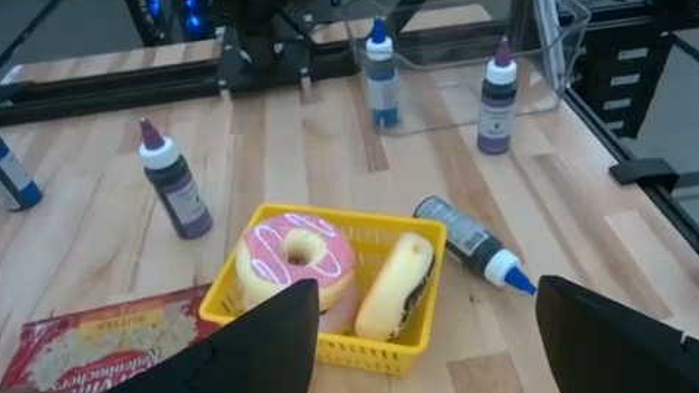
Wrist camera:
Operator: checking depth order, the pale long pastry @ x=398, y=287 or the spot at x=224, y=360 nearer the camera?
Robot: spot at x=224, y=360
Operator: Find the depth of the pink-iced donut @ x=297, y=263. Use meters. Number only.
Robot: 0.349
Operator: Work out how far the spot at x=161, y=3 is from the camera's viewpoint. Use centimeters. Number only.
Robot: 189.8
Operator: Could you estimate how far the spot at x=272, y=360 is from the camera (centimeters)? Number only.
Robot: 7.4
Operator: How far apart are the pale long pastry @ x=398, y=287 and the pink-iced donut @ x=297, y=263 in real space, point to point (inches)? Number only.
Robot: 3.5
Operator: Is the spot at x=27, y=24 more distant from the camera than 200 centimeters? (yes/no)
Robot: yes
